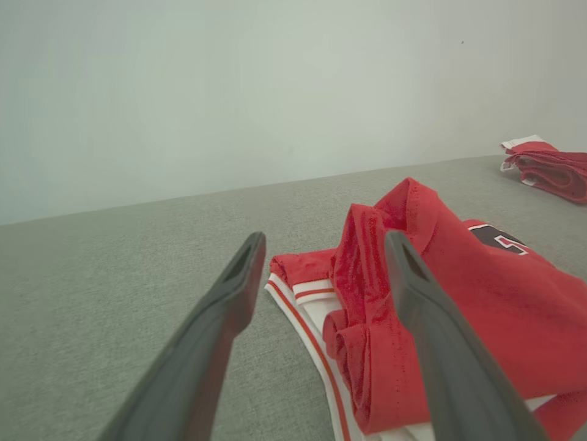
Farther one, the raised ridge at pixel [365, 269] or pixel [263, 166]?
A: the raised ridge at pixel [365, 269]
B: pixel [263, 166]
B
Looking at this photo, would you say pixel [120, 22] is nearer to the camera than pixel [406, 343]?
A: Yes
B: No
B
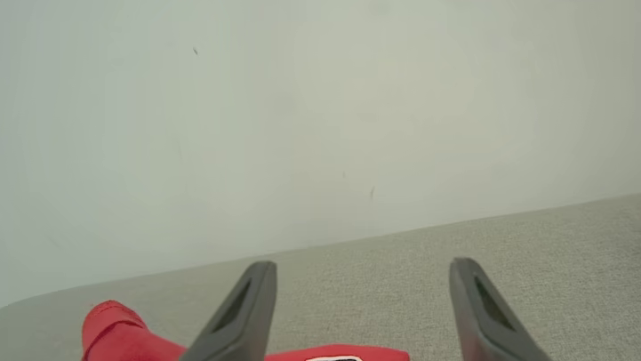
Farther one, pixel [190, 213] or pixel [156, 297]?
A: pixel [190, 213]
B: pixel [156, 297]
A
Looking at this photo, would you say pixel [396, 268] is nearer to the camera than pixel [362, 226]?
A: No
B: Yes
B
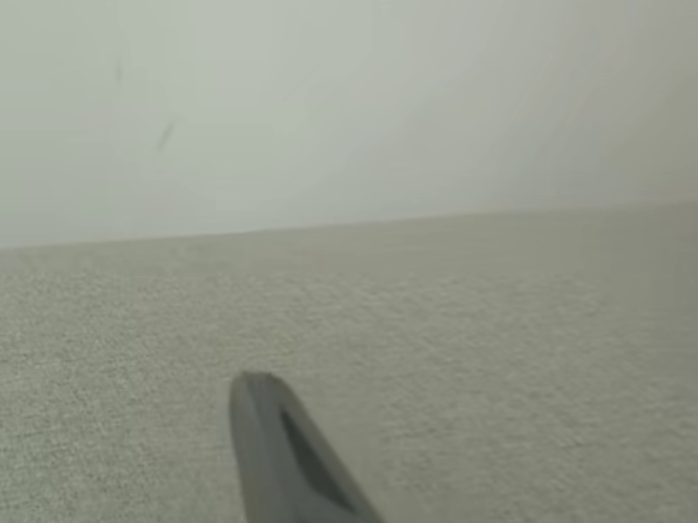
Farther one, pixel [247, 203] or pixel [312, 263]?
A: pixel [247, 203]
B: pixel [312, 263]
A
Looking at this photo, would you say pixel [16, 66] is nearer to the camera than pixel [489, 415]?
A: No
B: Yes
A
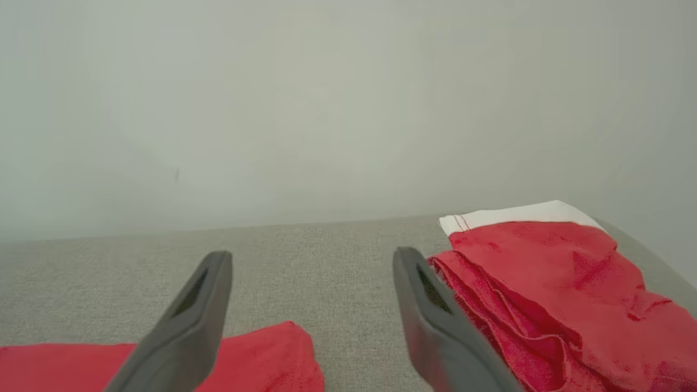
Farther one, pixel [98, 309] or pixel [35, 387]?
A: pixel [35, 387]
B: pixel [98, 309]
B
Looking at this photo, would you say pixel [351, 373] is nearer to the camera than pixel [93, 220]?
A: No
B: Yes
B
